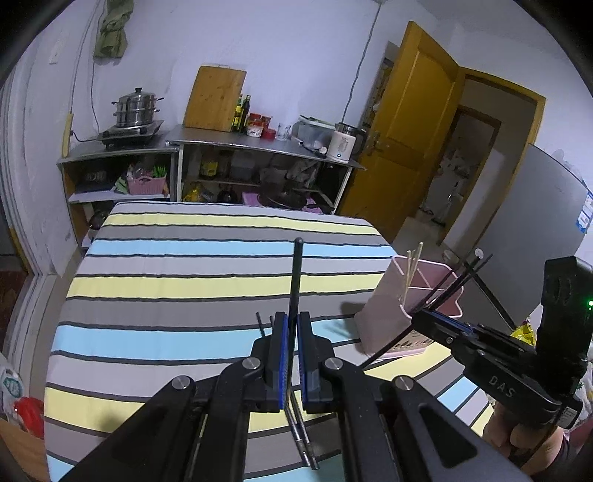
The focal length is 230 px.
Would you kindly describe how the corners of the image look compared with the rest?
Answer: Darkened, with black edges
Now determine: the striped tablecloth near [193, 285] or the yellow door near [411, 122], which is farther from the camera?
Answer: In terms of distance to the camera, between the striped tablecloth near [193, 285] and the yellow door near [411, 122] the larger belongs to the yellow door.
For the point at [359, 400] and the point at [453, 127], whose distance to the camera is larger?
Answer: Of the point at [359, 400] and the point at [453, 127], the camera is farther from the point at [453, 127].
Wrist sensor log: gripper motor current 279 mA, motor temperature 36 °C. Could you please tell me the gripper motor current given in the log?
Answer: The gripper motor current is 279 mA.
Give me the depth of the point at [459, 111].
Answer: The depth at the point at [459, 111] is 6.9 feet.
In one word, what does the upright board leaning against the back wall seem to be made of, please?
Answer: Wood
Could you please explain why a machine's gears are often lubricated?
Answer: Lubrication reduces friction and wear between the gear teeth.
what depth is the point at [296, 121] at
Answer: In camera coordinates, the point at [296, 121] has a depth of 4.7 feet.
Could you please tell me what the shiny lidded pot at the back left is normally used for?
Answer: Cooking food
